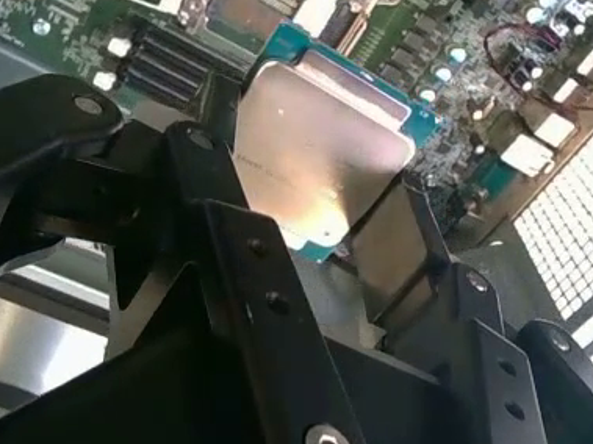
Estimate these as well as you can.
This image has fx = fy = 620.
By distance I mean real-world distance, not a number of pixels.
Question: how far pixel (85, 410) from pixel (459, 199)
Answer: 0.323 m

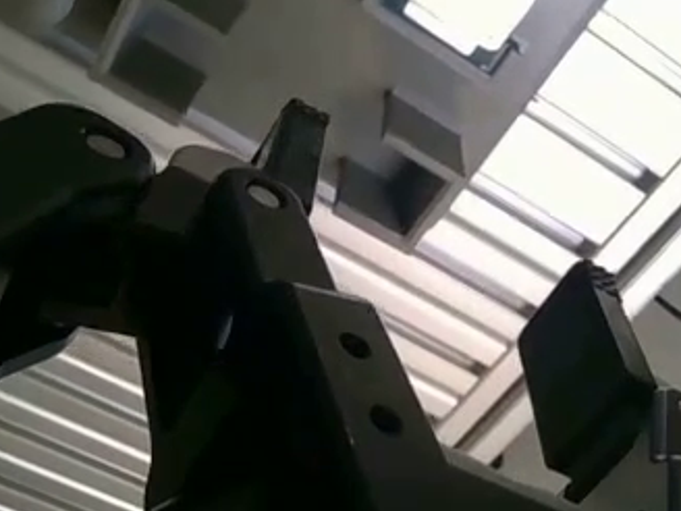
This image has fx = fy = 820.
Question: how far pixel (640, 142) from pixel (79, 192)
Answer: 0.272 m

